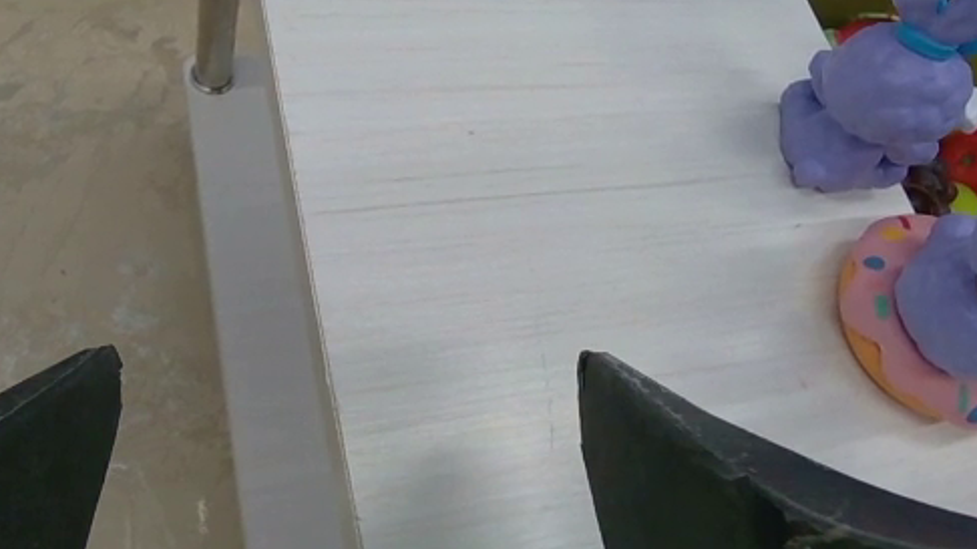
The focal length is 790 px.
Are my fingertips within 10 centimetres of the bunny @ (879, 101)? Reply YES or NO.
NO
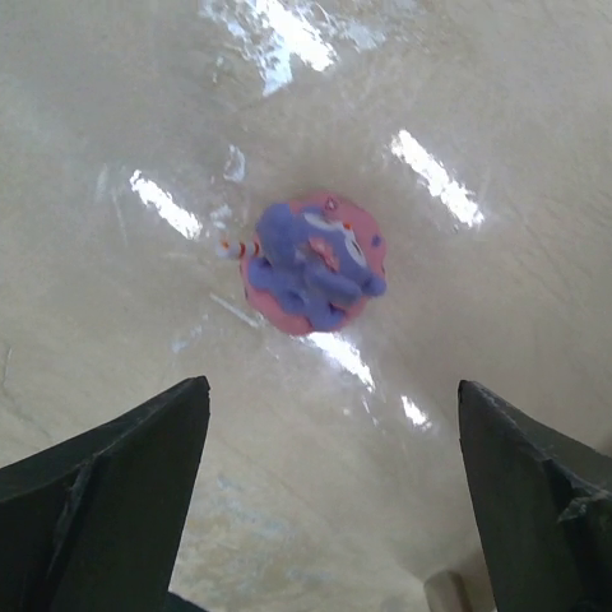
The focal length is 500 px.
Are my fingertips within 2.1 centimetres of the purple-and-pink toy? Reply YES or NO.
NO
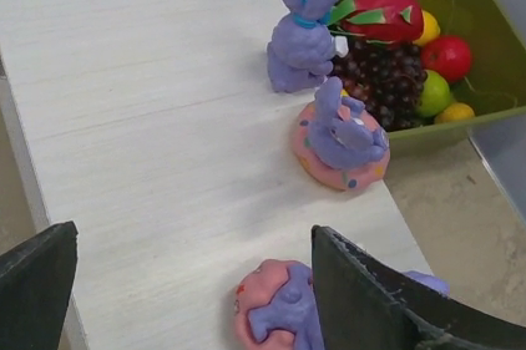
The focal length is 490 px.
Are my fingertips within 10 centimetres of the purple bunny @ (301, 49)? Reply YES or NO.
NO
